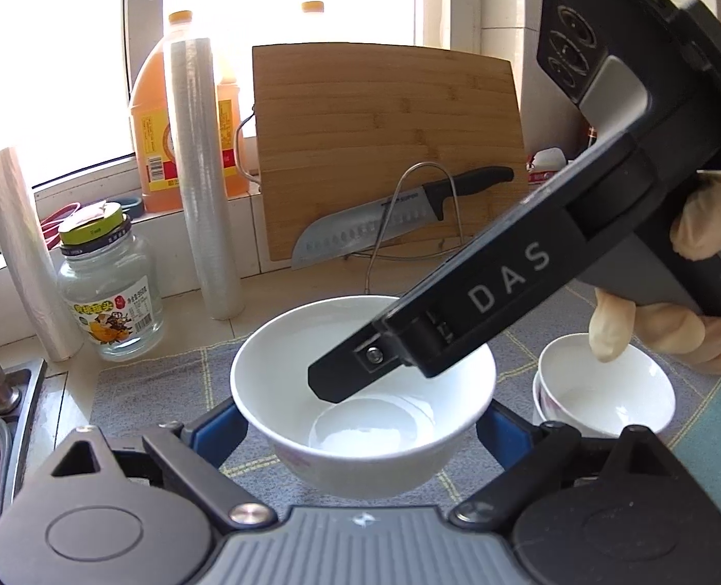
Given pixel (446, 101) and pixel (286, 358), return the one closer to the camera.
pixel (286, 358)
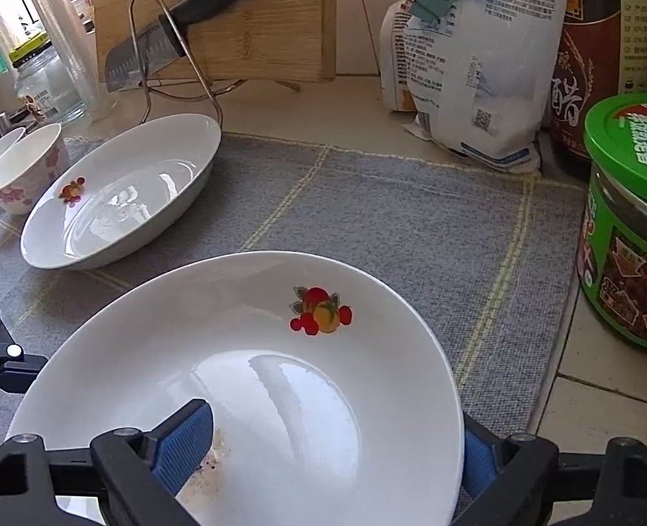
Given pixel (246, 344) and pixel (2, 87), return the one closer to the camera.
pixel (246, 344)
